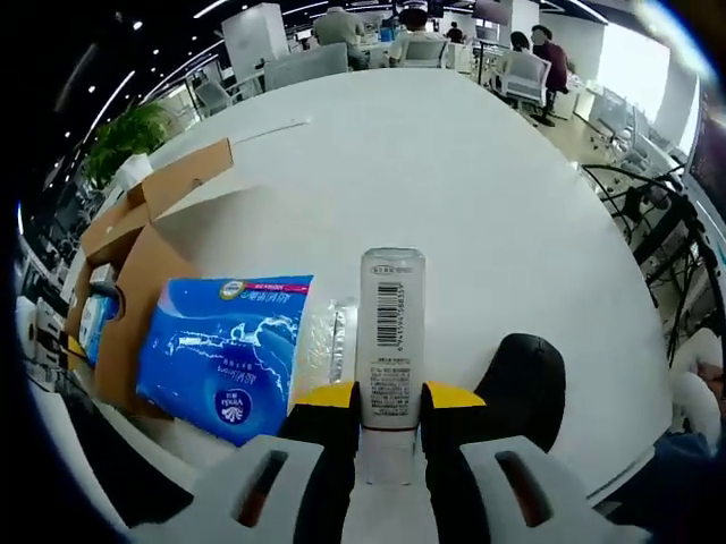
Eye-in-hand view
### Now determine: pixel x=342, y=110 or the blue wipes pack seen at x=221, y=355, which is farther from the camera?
pixel x=342, y=110

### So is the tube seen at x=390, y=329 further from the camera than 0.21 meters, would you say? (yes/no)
no

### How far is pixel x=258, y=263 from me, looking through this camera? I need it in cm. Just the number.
20.3

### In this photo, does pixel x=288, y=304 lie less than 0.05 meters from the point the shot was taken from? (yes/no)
no

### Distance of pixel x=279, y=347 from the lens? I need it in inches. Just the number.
3.8

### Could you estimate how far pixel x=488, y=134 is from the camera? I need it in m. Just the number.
0.304

